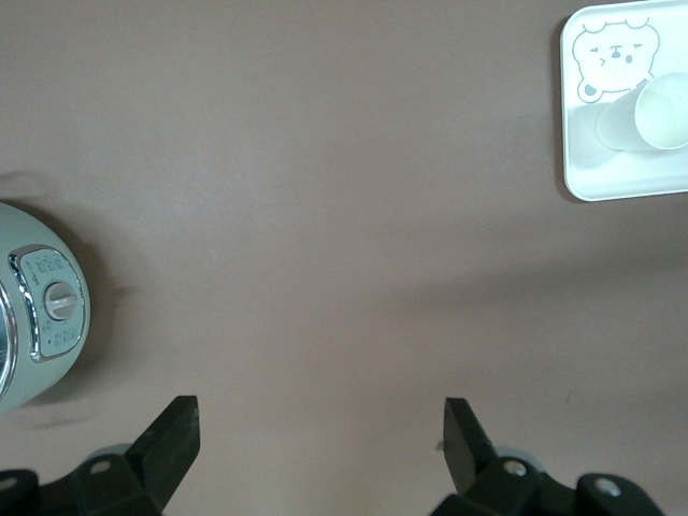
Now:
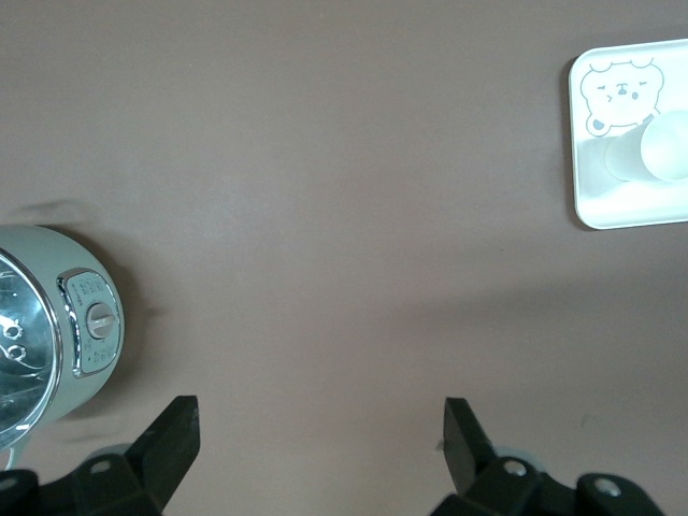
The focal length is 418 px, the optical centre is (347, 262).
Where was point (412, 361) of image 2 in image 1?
[394, 340]
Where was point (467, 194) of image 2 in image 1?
[452, 164]
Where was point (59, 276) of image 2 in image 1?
[11, 254]
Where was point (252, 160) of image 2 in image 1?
[223, 128]
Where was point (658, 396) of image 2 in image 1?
[643, 371]
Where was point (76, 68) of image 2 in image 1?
[23, 22]
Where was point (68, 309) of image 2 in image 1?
[22, 289]
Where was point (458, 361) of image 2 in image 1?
[442, 339]
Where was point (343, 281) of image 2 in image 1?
[322, 256]
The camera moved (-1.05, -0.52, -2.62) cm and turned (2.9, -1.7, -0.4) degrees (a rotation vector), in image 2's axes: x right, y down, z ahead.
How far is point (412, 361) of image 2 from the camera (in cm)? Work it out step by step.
Match in image 1: (394, 340)
Lens distortion: small
Without the rotation = (394, 340) rotated by (-2.9, 1.7, 0.4) degrees = (407, 363)
Disparity in x = 407 - 412 = -5 px, too small to triangulate
Depth by eye ≈ 55.3 cm
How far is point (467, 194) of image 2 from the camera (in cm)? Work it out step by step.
Match in image 1: (452, 164)
Lens distortion: small
Without the rotation = (452, 164) rotated by (-2.9, 1.7, 0.4) degrees = (465, 186)
Disparity in y = 186 - 194 = -8 px, too small to triangulate
Depth by eye ≈ 53.4 cm
